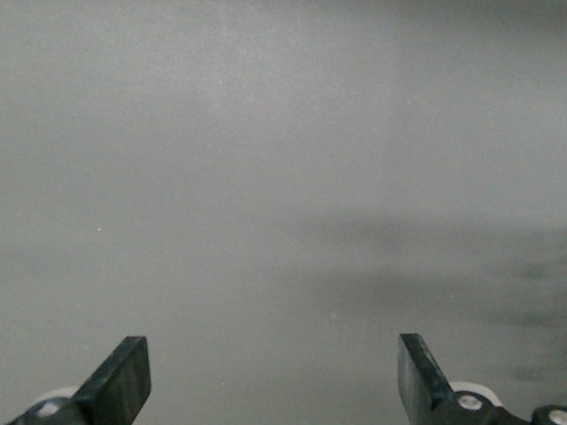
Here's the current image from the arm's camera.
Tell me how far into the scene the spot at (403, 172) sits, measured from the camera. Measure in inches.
20.6
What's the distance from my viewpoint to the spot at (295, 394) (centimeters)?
60.3
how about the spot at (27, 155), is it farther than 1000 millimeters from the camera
nope
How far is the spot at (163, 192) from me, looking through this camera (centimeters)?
55.0
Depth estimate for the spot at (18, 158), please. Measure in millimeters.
553
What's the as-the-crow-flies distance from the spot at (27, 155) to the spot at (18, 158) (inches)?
0.5
